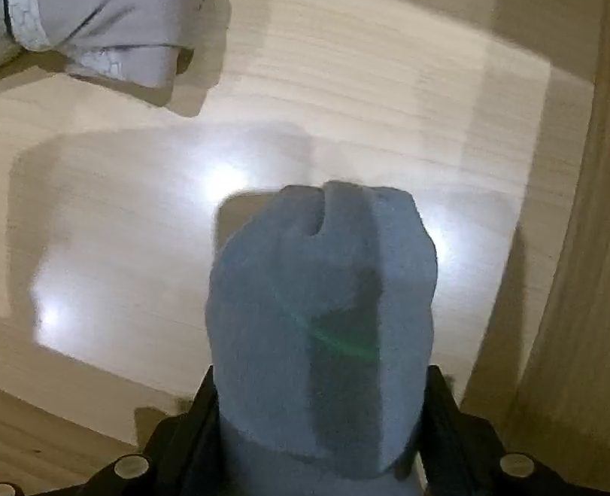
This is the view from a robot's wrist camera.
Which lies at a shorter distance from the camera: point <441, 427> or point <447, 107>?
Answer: Point <441, 427>.
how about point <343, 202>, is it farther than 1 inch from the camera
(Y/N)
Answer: Y.
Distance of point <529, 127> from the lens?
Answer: About 5.2 inches.
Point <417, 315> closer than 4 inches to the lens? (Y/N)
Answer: Y.
